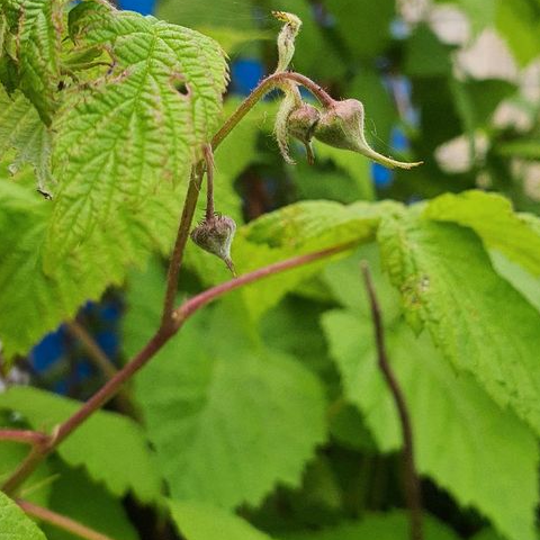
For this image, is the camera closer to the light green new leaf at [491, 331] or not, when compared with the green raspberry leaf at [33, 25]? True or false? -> false
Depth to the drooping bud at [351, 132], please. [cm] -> That's 24.8 centimetres.
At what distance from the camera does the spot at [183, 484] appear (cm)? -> I'd estimate 38.1 centimetres.
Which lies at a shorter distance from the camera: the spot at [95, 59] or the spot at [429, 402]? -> The spot at [95, 59] is the nearer one.
